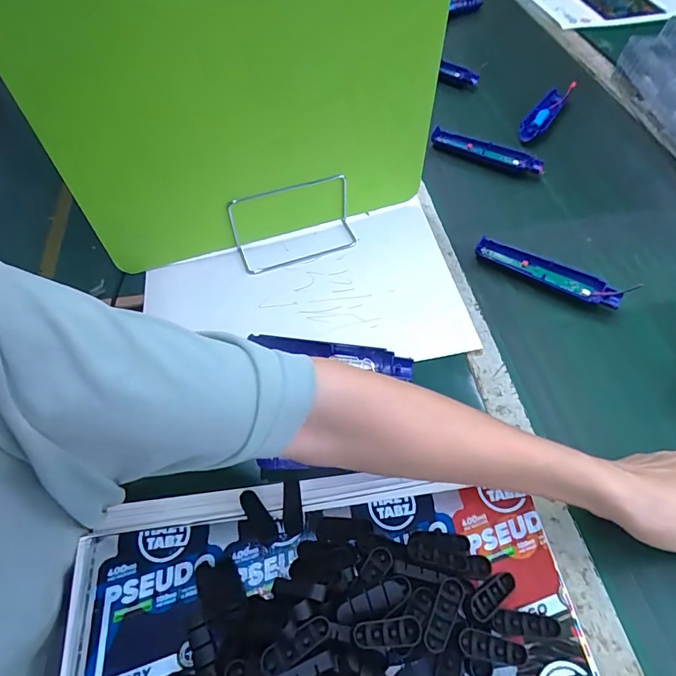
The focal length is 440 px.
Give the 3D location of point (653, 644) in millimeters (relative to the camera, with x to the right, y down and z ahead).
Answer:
(305, 297, 429)

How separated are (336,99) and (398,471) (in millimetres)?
352

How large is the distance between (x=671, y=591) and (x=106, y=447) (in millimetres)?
528

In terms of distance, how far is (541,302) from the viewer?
542 millimetres

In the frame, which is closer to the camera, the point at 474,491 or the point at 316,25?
the point at 316,25

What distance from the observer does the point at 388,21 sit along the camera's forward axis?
13.58 inches

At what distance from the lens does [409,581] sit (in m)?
0.326

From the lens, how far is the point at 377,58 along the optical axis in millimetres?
399

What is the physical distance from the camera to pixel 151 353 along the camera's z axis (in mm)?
242

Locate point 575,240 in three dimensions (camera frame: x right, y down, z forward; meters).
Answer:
(0.320, -0.130, 0.596)

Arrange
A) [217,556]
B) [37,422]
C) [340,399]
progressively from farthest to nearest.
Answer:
[217,556] → [340,399] → [37,422]

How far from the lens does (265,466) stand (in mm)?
404

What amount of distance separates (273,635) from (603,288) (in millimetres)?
486

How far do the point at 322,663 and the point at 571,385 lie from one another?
1.290ft

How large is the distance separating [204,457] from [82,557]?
18.1 centimetres

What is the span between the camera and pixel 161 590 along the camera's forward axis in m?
0.348

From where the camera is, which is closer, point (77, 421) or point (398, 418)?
point (77, 421)

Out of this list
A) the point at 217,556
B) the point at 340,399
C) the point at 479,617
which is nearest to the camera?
the point at 340,399

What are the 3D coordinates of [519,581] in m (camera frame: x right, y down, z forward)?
(0.142, 0.191, 0.348)

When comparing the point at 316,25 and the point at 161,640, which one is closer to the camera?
the point at 316,25

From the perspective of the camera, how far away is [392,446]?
0.966ft

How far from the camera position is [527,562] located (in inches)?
13.96

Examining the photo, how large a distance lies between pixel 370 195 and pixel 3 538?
0.568 metres
